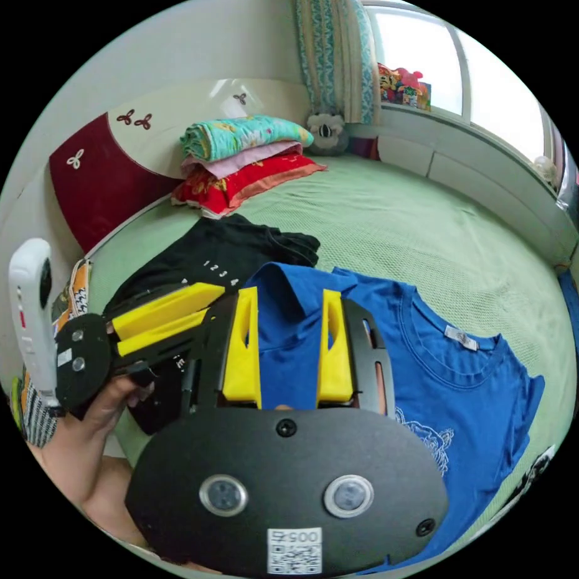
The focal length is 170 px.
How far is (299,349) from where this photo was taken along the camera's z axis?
23.1cm

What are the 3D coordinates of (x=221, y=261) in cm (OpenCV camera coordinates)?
(-12.6, -5.3, 30.7)

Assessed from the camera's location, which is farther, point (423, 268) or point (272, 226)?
point (272, 226)

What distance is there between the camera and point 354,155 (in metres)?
1.12

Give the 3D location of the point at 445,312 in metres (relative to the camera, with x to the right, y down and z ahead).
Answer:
(0.297, 0.040, 0.249)

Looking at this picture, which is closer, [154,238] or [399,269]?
[399,269]

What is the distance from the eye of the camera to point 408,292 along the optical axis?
263 mm

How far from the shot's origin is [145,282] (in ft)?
0.98

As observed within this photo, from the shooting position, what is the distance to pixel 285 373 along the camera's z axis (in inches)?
8.45

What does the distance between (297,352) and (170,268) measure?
0.31 metres

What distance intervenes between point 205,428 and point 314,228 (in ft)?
1.53

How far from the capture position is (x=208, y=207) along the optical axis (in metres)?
0.57

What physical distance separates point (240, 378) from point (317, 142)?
1484 millimetres

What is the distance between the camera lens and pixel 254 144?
0.59 metres

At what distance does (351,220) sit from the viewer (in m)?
0.46

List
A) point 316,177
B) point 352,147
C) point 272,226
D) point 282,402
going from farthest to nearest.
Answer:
point 352,147
point 316,177
point 272,226
point 282,402

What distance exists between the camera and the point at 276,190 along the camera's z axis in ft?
2.23

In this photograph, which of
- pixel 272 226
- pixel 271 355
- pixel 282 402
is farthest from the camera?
pixel 272 226

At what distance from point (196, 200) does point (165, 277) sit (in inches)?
19.54

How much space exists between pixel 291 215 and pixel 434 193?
2.866 feet

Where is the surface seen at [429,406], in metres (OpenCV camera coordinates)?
(0.197, 0.163, 0.161)

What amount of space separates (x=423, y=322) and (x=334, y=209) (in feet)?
1.41

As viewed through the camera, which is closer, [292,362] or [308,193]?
[292,362]
